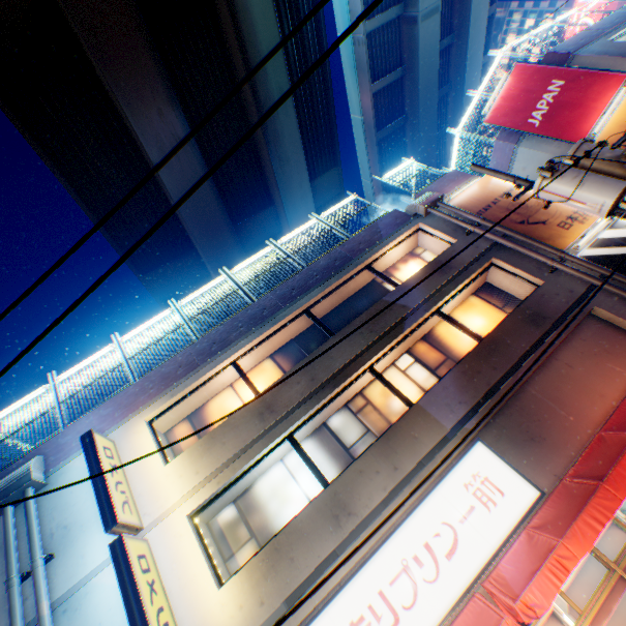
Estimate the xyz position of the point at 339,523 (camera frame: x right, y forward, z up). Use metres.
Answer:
(0.56, 6.87, -4.32)

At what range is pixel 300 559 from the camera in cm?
660

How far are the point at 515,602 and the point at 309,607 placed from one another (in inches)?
136

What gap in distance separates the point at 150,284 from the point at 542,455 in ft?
75.0

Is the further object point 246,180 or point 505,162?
point 246,180

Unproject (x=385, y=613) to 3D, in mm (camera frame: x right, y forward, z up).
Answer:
(1321, 6061, -5443)

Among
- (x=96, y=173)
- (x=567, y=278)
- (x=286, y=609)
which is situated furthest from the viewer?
(x=96, y=173)

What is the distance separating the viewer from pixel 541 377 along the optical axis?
27.2 ft

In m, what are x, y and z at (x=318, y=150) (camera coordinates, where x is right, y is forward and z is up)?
(0.42, 25.37, 12.54)

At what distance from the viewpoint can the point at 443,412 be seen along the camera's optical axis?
7.89 meters

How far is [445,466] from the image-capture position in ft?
23.8

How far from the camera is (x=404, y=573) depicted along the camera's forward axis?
635 centimetres

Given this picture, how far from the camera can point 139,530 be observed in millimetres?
7384

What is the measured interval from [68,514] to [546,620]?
10.7 meters

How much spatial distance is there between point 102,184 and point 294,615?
20491 mm

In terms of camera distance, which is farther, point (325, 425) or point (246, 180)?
point (246, 180)

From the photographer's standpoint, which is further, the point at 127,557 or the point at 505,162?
the point at 505,162

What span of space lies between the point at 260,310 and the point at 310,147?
1844cm

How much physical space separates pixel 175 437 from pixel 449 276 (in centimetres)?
972

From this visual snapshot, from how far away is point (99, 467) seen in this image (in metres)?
7.60

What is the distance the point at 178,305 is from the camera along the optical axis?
12.1m

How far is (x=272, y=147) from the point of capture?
69.0 feet

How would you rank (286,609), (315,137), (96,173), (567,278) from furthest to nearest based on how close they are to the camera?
(315,137) → (96,173) → (567,278) → (286,609)
